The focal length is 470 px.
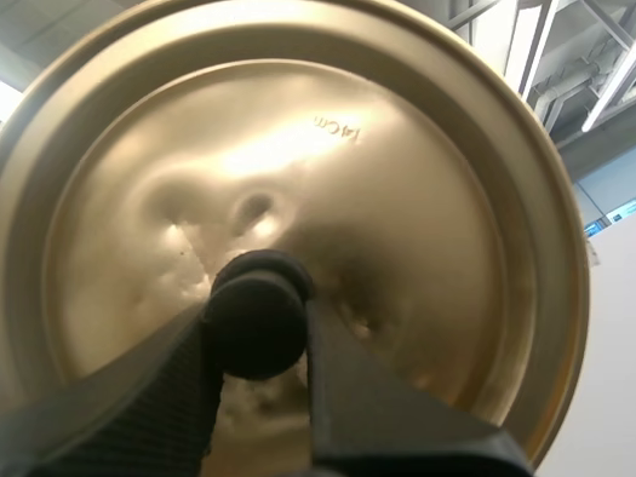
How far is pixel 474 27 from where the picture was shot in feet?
3.796

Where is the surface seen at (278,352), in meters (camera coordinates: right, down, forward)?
(-0.010, 0.029, 0.121)

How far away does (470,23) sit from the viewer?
3.747ft

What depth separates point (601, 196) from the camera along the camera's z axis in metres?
2.587

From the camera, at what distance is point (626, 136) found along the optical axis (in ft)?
8.215

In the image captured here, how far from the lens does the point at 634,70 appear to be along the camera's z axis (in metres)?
1.709

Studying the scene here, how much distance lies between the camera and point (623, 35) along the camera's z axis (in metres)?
1.556

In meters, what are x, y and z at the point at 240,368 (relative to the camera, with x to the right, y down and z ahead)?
(-0.020, 0.033, 0.122)

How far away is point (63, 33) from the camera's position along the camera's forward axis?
986mm

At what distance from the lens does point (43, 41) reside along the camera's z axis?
98.2 cm

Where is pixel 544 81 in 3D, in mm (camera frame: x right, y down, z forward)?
(888, -615, 1802)

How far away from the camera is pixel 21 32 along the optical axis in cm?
94.5
